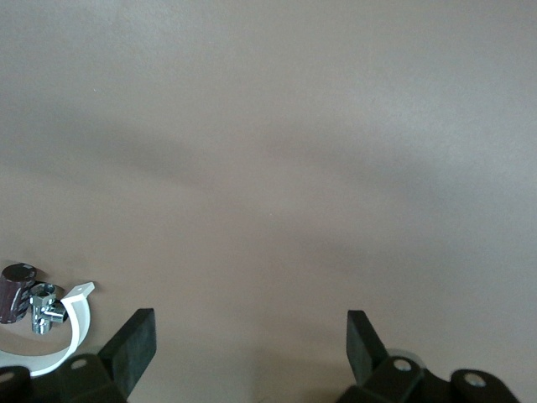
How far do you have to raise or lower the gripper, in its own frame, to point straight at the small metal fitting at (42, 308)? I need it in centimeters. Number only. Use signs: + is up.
-6.8
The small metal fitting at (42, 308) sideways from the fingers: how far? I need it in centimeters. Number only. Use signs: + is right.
-24.3
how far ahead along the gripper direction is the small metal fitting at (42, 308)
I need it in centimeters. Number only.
18.6
